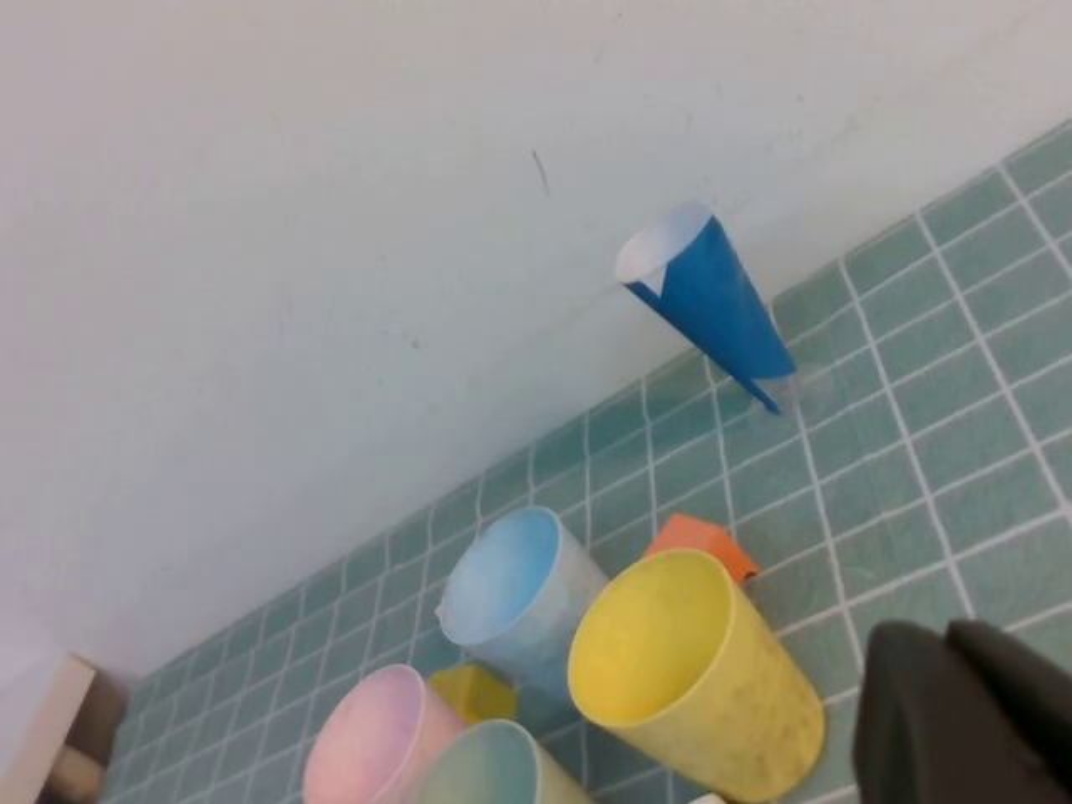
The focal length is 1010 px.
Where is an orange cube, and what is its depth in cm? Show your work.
Position in the image: (682, 531)
Edges: (658, 532), (753, 562)
Size in pixels = sqrt((753 - 658)^2 + (562 - 532)^2) = 100 px
True size ≈ 4.7 cm
Depth = focal length * true size / size in pixels = 1010 * 4.7 / 100 = 47.5 cm
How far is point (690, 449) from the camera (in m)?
0.59
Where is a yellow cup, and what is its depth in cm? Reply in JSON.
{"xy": [679, 669], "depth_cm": 43.2}
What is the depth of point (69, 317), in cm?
67.2
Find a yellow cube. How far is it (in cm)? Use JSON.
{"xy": [478, 695], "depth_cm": 53.4}
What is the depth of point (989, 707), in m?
0.09
